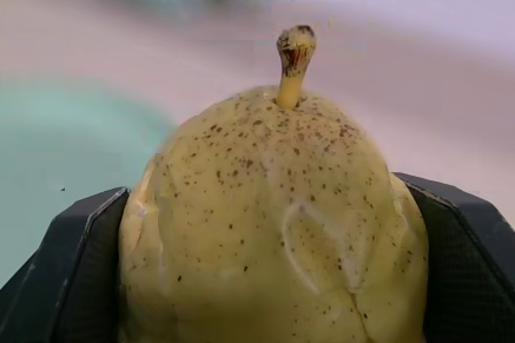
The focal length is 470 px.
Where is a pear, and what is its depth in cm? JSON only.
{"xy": [275, 239], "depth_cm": 6.8}
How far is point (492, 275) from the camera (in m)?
0.064
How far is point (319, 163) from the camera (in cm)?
7.4
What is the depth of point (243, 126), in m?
0.079
